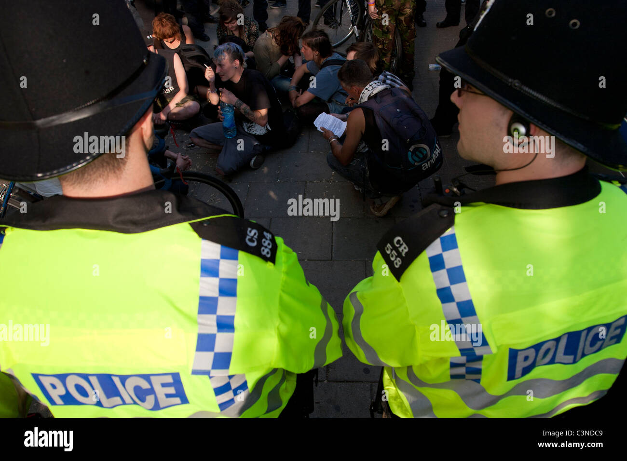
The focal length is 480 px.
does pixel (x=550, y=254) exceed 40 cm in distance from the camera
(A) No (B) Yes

(B)

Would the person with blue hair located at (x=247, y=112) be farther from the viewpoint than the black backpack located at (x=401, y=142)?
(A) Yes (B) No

(A)

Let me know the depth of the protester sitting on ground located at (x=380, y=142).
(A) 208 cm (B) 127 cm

(A)

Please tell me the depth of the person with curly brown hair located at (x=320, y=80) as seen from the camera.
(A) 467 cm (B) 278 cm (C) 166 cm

(B)

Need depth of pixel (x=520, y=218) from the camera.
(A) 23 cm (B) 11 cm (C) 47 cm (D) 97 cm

(D)

